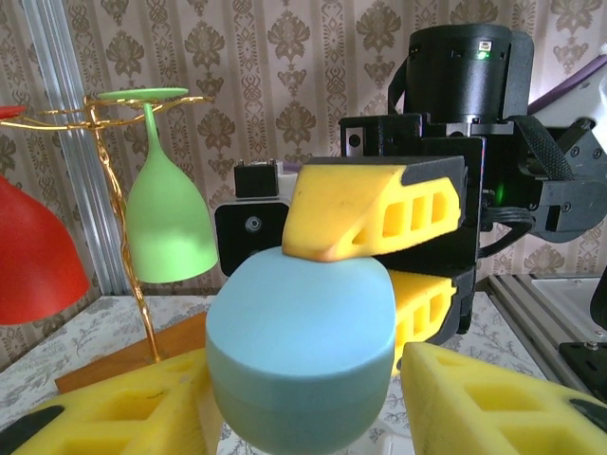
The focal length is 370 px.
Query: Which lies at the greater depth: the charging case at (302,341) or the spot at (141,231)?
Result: the spot at (141,231)
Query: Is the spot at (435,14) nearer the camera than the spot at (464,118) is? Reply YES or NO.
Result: NO
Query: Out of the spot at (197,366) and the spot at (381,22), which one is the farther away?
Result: the spot at (381,22)
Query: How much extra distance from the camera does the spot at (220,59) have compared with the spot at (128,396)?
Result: 54.2 cm
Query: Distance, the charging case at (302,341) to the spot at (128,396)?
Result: 3.3 cm
